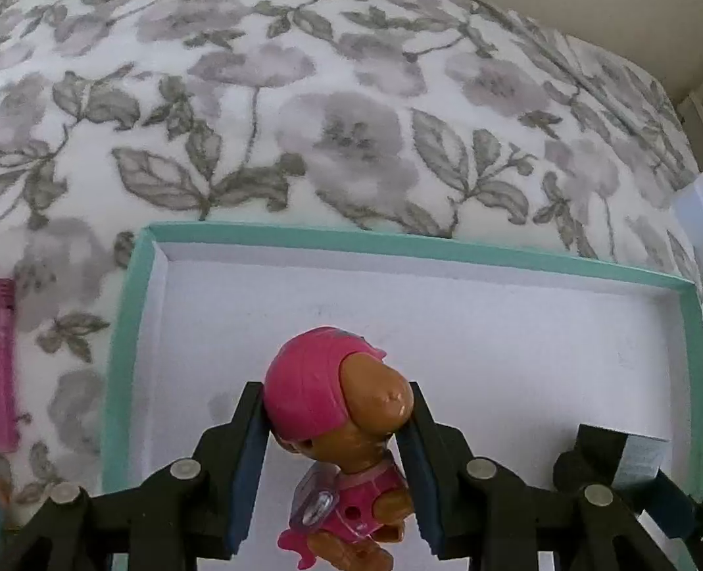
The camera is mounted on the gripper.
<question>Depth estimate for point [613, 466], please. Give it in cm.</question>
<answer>Looks like 12.3 cm.</answer>
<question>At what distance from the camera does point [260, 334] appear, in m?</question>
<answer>Depth: 0.156 m.</answer>
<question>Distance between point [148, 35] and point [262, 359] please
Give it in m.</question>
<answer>The distance is about 0.219 m.</answer>
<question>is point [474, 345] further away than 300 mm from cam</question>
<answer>No.</answer>
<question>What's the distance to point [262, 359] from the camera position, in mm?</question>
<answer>153 mm.</answer>
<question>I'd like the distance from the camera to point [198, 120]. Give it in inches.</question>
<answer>Close to 7.2 in.</answer>
